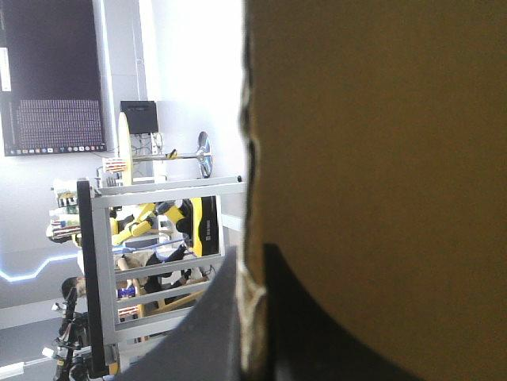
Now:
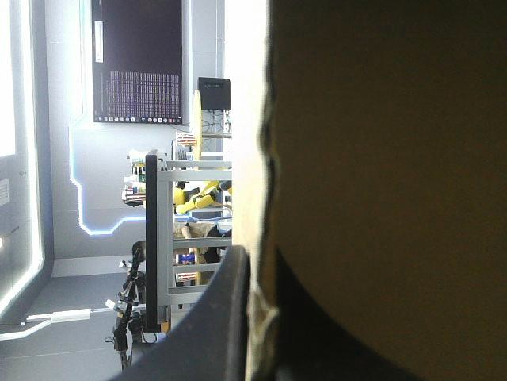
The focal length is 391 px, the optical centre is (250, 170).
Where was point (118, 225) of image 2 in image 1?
[42, 267]
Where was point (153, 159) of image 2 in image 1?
[85, 185]
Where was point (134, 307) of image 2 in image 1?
[76, 352]
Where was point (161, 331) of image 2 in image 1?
[109, 373]
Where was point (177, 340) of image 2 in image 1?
on the gripper
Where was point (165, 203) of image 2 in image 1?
[102, 232]
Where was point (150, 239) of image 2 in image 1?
[90, 272]
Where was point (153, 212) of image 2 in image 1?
[90, 243]
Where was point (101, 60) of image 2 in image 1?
[8, 89]
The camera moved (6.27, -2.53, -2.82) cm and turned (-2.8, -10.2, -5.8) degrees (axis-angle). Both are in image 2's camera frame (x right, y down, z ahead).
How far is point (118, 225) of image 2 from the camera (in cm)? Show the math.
Match in image 1: (42, 267)
Lens distortion: small
With the camera's turn undone = (42, 267) rotated by (2.8, 10.2, 5.8) degrees = (119, 224)
Shift in x = 119 - 118 = 1 px, too small to triangulate
Estimated depth ≈ 622.0 cm
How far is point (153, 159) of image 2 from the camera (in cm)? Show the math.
Match in image 1: (85, 185)
Lens distortion: small
With the camera's turn undone = (85, 185) rotated by (2.8, 10.2, 5.8) degrees = (162, 153)
Shift in x = 162 - 153 = 9 px, too small to triangulate
Estimated depth ≈ 211.6 cm
